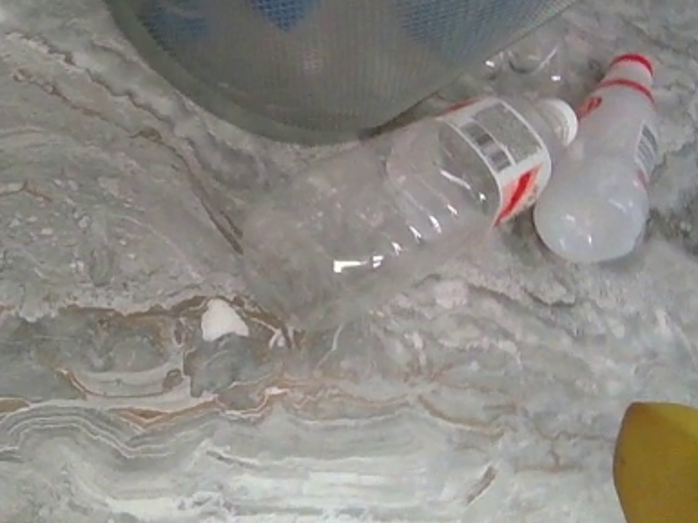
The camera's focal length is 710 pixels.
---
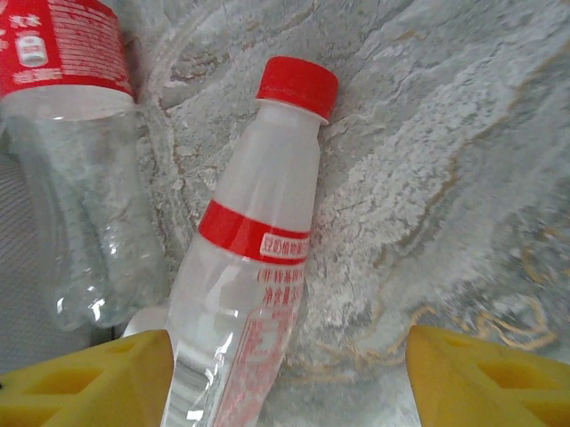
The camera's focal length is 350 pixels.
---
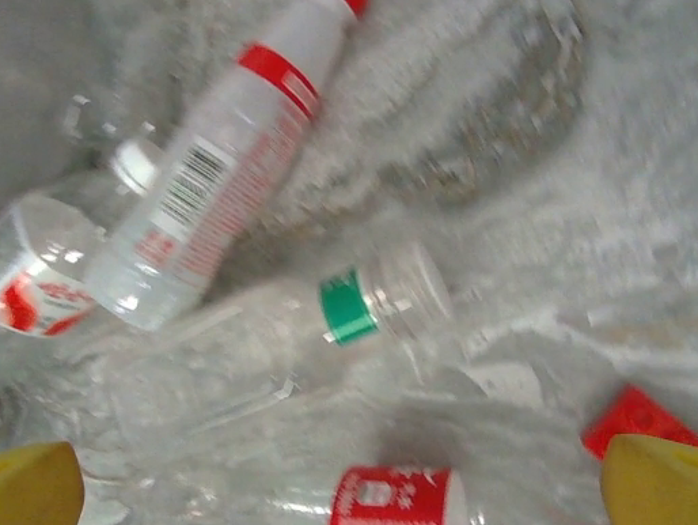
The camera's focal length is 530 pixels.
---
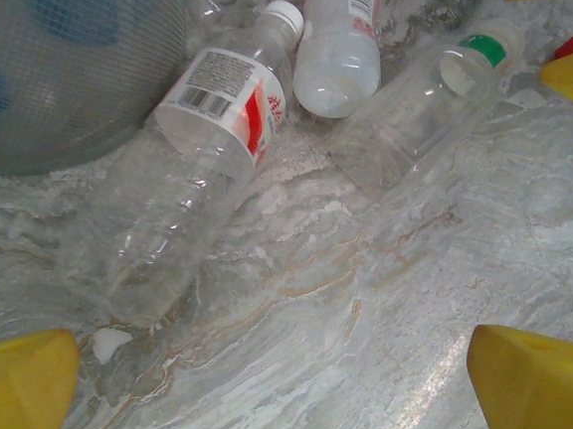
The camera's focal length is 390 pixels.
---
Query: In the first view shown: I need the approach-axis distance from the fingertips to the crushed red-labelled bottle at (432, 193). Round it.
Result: 0.21 m
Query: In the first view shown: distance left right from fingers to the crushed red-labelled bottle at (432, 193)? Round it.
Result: right by 0.07 m
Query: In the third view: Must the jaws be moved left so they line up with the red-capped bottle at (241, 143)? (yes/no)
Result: yes
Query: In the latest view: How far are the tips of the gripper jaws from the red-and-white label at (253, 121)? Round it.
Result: 0.15 m
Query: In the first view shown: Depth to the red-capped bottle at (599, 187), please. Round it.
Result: 0.37 m
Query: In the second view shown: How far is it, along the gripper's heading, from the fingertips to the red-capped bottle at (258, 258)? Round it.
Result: 0.04 m
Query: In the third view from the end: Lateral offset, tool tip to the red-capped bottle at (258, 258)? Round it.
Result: left by 0.01 m
